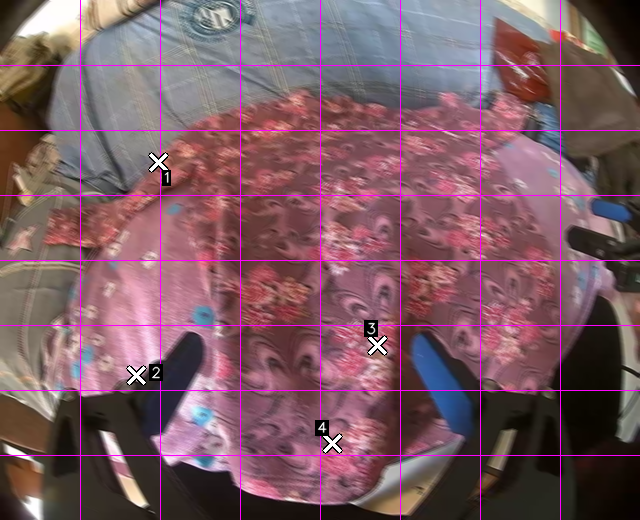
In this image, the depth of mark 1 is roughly 33.8 cm.
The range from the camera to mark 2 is 16.8 cm.
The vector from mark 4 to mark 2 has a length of 18.3 cm.
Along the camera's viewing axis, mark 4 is 11.2 cm out.
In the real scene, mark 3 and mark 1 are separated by 42.1 cm, point to point.
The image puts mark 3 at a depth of 13.9 cm.
